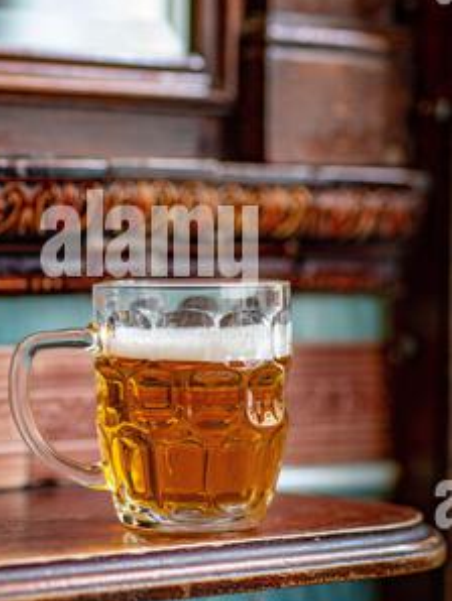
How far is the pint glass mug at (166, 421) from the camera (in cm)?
106.4
